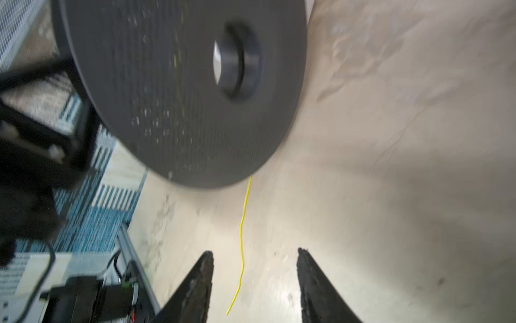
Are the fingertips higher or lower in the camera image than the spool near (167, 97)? Lower
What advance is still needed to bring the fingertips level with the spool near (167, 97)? 2.0 in
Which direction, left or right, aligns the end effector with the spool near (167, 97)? Left
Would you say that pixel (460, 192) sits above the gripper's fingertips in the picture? Yes
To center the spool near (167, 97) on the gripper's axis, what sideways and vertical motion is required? 2.0 in left, 2.7 in up
